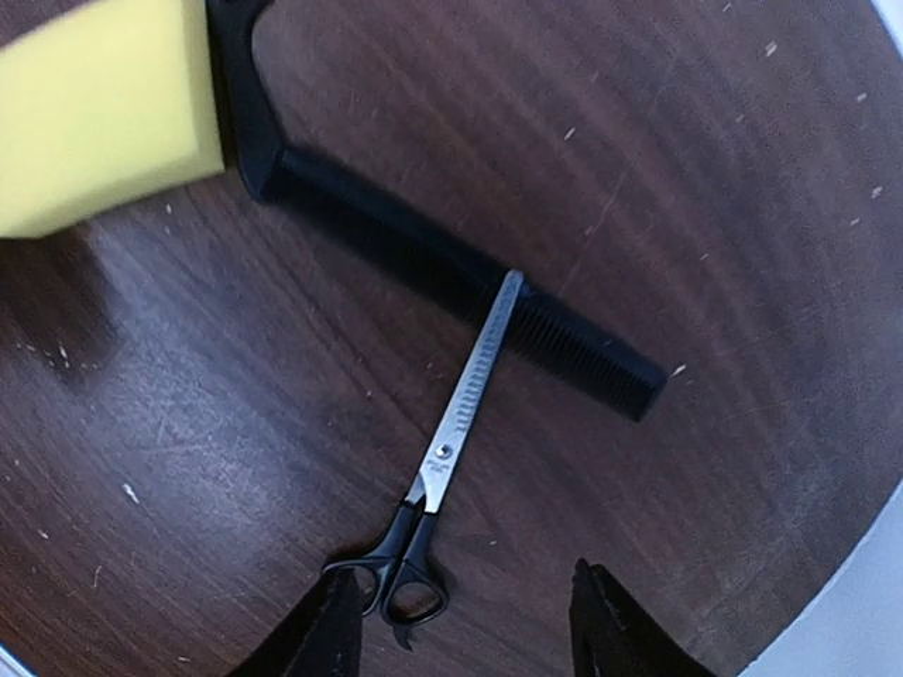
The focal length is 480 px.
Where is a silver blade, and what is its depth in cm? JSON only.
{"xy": [443, 452], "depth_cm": 17.0}
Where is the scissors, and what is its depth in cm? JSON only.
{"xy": [400, 578], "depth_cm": 17.5}
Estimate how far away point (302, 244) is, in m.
0.156
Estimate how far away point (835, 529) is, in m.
0.236
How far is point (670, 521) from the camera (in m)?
0.201
